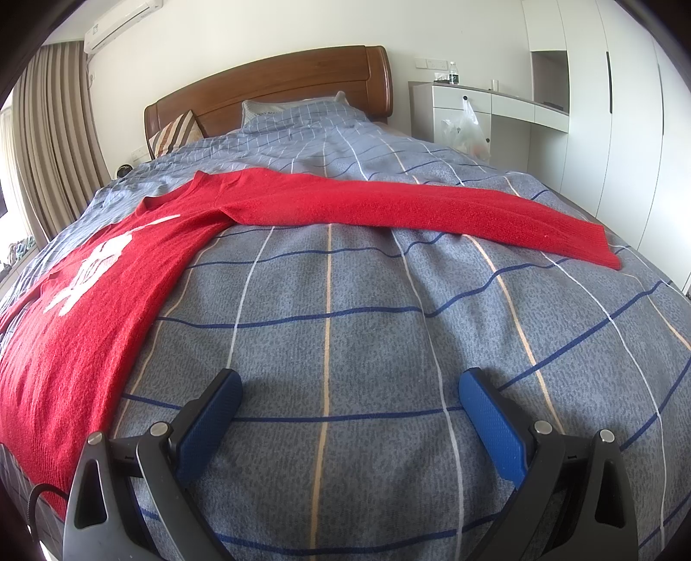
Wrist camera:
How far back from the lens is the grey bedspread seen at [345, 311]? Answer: 125 mm
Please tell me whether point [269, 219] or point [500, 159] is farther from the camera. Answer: Point [500, 159]
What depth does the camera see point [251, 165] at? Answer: 403 mm
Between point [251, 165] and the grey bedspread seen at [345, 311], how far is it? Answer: 402 mm
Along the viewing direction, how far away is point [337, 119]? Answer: 984 mm
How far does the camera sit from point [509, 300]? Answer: 110 mm
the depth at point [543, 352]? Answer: 89 mm
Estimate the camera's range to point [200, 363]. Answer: 102 mm
